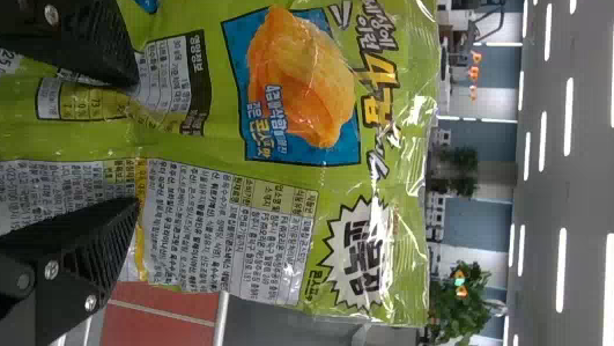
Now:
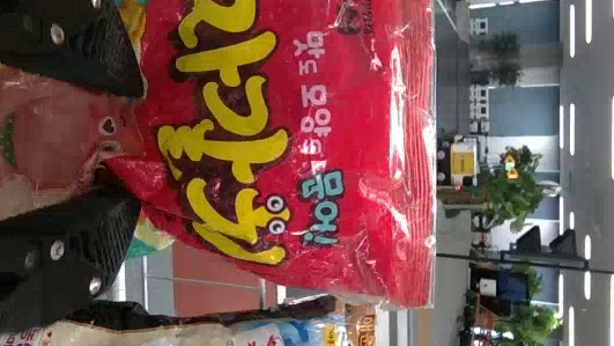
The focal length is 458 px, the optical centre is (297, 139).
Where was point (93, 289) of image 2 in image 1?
on the gripper
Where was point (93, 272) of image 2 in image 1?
on the gripper
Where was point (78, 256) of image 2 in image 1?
on the gripper
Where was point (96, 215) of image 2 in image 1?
on the gripper
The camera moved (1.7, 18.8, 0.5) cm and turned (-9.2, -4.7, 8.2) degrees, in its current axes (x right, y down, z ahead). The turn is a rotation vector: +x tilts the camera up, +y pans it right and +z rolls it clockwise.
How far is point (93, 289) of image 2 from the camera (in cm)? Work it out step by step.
Same point in image 1: it moves with the camera, so can't triangulate
Estimated depth ≈ 12.5 cm
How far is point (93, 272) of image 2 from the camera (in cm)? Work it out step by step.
Same point in image 1: it moves with the camera, so can't triangulate
Estimated depth ≈ 12.5 cm
